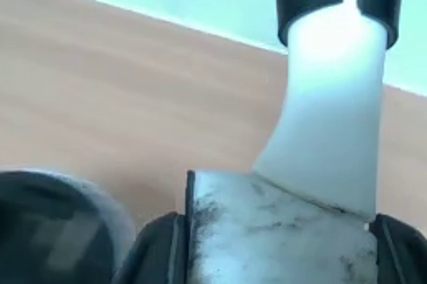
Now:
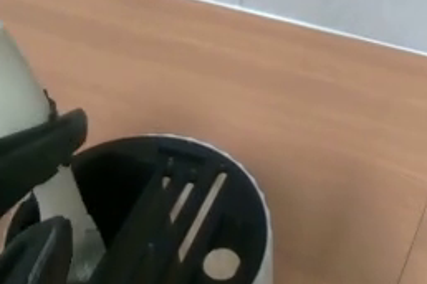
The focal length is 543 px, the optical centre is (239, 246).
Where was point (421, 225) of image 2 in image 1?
hidden
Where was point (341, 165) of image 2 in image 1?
hidden
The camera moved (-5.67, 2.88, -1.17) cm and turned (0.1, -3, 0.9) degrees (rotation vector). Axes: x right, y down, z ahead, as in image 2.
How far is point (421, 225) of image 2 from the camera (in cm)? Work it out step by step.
Match in image 1: hidden, so can't triangulate
Estimated depth ≈ 49.7 cm
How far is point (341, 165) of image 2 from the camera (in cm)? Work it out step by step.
Match in image 1: hidden, so can't triangulate
Estimated depth ≈ 54.3 cm
